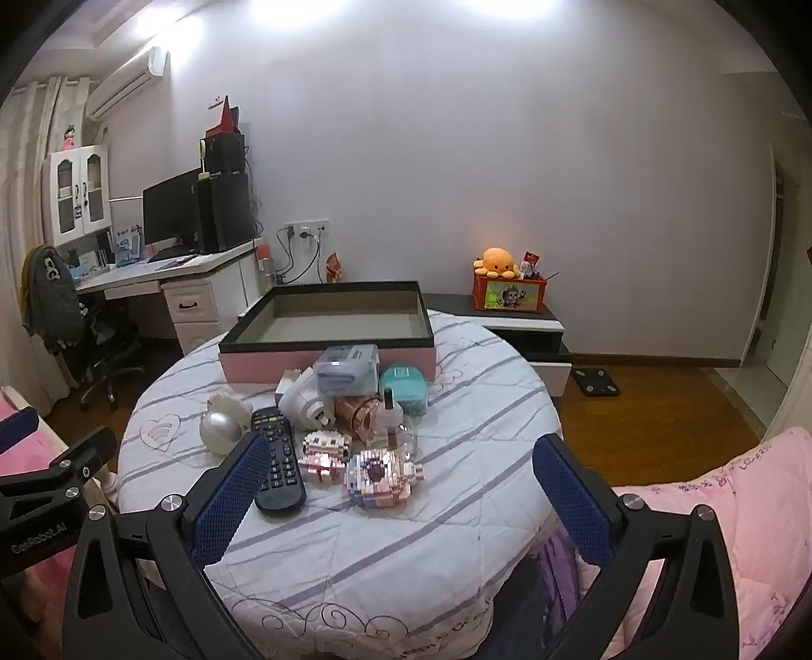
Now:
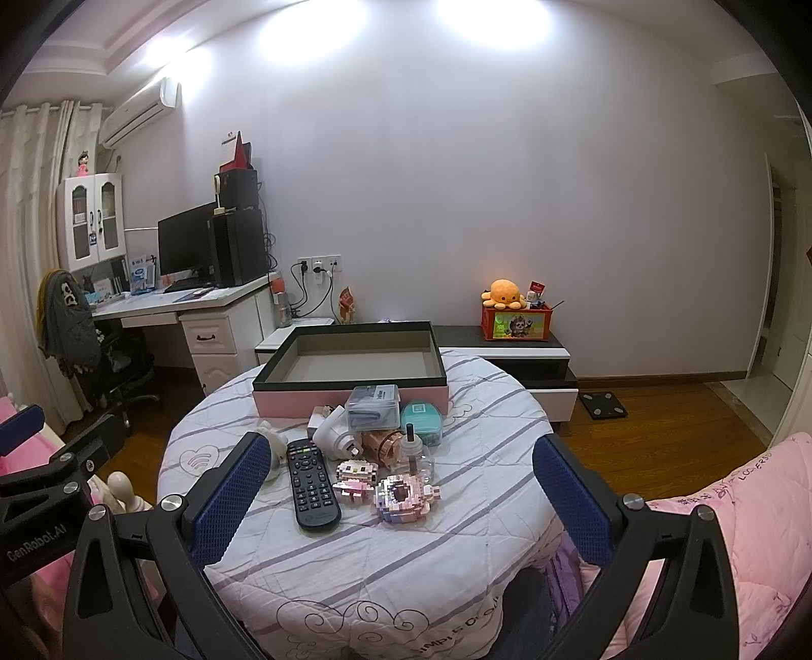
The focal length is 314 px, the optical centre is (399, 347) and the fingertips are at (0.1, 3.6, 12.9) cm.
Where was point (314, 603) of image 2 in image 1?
[272, 604]
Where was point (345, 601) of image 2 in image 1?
[307, 603]
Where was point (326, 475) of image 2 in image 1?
[291, 449]
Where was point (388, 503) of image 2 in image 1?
[361, 484]
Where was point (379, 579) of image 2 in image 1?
[349, 577]
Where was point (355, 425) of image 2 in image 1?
[326, 390]
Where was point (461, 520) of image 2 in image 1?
[448, 506]
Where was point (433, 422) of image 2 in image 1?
[418, 388]
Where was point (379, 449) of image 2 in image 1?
[354, 418]
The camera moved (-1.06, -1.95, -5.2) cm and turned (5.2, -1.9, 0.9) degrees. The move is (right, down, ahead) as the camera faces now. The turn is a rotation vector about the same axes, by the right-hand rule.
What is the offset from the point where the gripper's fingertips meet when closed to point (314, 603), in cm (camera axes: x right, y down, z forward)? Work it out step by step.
Match in image 1: (272, 604)
Lens distortion: large, but it mostly cancels out here
With the camera's turn undone = (272, 604) rotated by (-5.2, 1.9, -0.9) degrees = (278, 654)
Parallax in y = 654 - 603 = 51 px
Pixels from centre = 654 - 347 = 307 px
Depth = (focal length * move down - pixels from centre * move ahead) / parallax = (314 * (-1.95) - 307 * (-5.2)) / 51 = (-612.3 - (-1596.4)) / 51 = 984.1 / 51 = 19.3 cm
Right of the camera ≈ -7.3 cm
Down from the camera ≈ 21.8 cm
Offset = (right, down, depth) - fingertips = (-7.3, 21.8, 19.3) - (0.1, 3.6, 12.9) = (-7.4, 18.2, 6.4) cm
Between the fingers? no
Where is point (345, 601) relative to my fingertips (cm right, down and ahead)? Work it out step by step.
Match in image 1: (307, 603)
Lens distortion: large, but it mostly cancels out here
With the camera's turn undone = (307, 603) rotated by (-5.2, 1.9, -0.9) degrees = (316, 653)
Parallax in y = 653 - 601 = 52 px
Pixels from centre = 653 - 347 = 306 px
Depth = (focal length * move down - pixels from centre * move ahead) / parallax = (314 * (-1.95) - 306 * (-5.2)) / 52 = (-612.3 - (-1591.2)) / 52 = 978.9 / 52 = 18.8 cm
Right of the camera ≈ -4.4 cm
Down from the camera ≈ 20.4 cm
Offset = (right, down, depth) - fingertips = (-4.4, 20.4, 18.8) - (0.1, 3.6, 12.9) = (-4.5, 16.8, 5.9) cm
Between the fingers? no
